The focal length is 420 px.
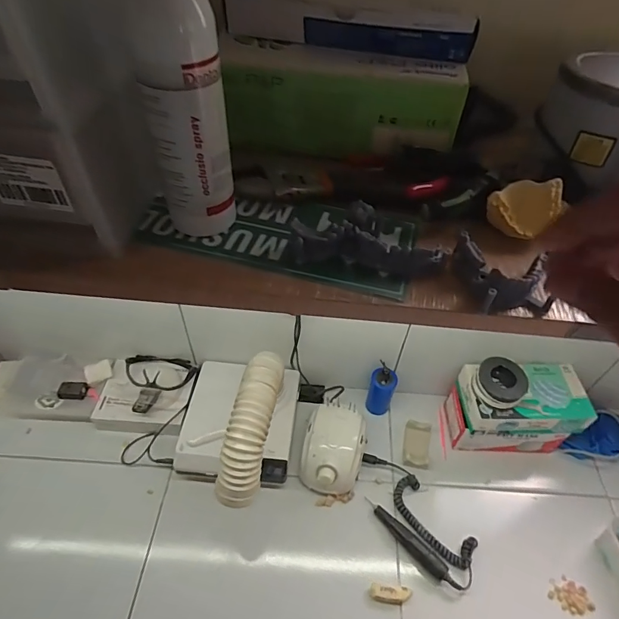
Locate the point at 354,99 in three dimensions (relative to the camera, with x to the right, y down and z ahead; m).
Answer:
(0.040, -0.181, 0.364)

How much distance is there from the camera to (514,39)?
425 mm

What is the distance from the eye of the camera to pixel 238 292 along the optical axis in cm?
30.2

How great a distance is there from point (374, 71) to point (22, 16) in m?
0.251

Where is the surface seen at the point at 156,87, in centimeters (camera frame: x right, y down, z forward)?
(-8.6, -12.5, 24.5)

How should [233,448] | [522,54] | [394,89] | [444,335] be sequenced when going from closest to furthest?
1. [394,89]
2. [522,54]
3. [233,448]
4. [444,335]

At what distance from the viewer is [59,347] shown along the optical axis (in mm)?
819

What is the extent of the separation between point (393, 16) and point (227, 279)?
0.254 meters

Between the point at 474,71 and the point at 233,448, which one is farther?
the point at 233,448

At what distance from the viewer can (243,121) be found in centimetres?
36.9

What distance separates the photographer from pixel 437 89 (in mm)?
351

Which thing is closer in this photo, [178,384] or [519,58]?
[519,58]

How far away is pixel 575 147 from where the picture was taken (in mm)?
353

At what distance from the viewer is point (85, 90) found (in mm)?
250

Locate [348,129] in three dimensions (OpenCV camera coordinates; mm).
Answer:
(35, -159, 374)

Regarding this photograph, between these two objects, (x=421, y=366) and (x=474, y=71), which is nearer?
(x=474, y=71)

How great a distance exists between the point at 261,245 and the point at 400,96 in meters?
0.179

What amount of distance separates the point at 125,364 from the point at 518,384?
733 mm

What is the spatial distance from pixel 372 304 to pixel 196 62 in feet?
0.585

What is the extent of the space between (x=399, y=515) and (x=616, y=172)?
0.614 meters

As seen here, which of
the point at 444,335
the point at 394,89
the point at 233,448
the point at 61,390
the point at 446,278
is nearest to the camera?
the point at 446,278

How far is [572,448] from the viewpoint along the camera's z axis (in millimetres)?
813

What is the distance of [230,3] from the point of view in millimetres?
366
